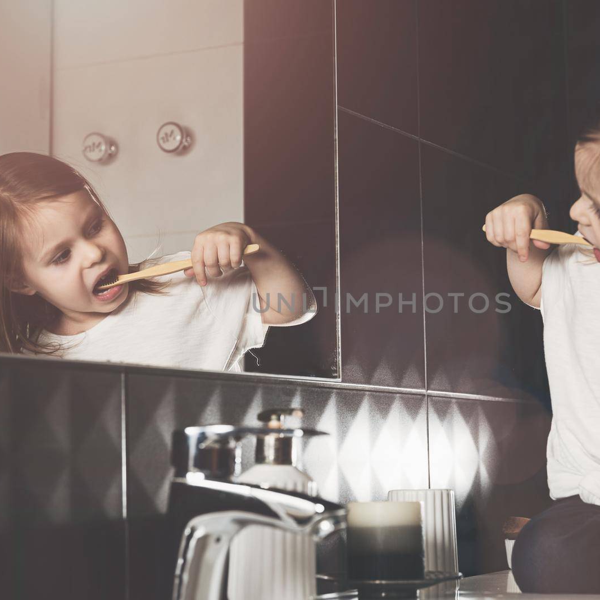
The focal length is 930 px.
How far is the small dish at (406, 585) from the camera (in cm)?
85.8
